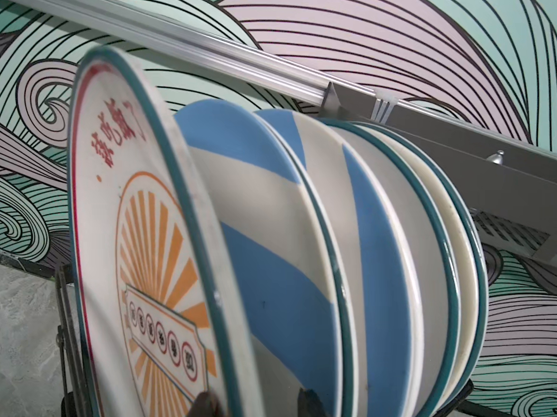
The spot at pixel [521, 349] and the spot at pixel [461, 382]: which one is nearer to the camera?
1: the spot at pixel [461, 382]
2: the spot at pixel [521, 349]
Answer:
1
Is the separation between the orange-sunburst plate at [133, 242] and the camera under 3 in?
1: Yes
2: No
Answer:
2
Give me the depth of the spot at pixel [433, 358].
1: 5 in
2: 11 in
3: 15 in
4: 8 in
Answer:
1
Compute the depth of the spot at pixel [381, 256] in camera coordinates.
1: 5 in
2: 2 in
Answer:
1
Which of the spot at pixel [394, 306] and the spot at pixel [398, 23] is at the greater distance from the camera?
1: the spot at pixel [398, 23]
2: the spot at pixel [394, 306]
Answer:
1
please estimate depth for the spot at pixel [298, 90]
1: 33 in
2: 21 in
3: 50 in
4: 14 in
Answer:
4
